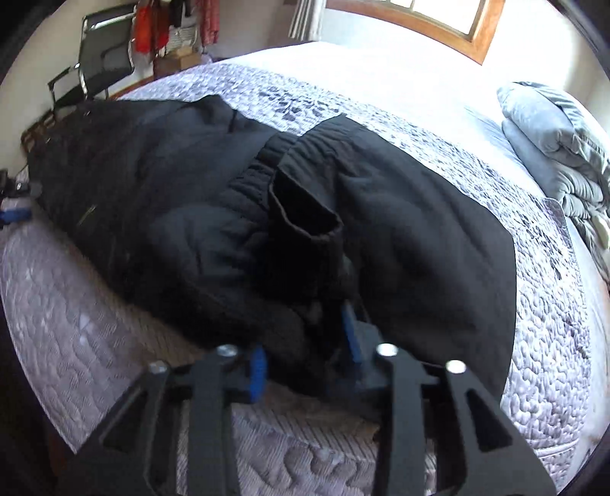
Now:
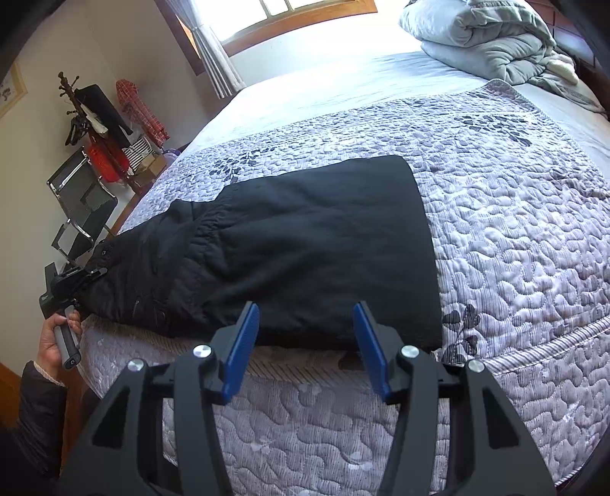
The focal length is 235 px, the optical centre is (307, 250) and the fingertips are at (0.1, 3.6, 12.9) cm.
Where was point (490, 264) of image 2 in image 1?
[516, 376]
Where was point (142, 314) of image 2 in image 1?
[89, 237]
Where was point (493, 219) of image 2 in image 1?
[528, 335]
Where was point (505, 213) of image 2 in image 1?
[535, 334]
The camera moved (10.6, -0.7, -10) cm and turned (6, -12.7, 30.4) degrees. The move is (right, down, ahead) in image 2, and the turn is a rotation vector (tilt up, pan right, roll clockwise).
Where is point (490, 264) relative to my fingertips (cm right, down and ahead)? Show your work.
Match in image 1: (516, 376)
Lens distortion: too large to triangulate
Depth ~ 18.0 cm
Right of the camera ~ 18.1 cm
Down from the camera ~ 1.4 cm
Offset = (right, down, depth) - fingertips = (18.1, 1.4, 18.0) - (0.1, 3.6, 12.9) = (18.0, -2.2, 5.1) cm
Would closing now pinch that exact spot? no
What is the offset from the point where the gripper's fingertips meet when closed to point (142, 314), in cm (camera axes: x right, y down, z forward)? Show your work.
Match in image 1: (89, 237)
Lens distortion: too large to triangulate
Depth ~ 24.0 cm
Right of the camera ~ -21.4 cm
Down from the camera ~ 8.3 cm
Offset = (right, down, depth) - fingertips = (-21.4, 8.3, 24.0) - (0.1, 3.6, 12.9) = (-21.5, 4.7, 11.1) cm
Would closing now pinch that exact spot? no
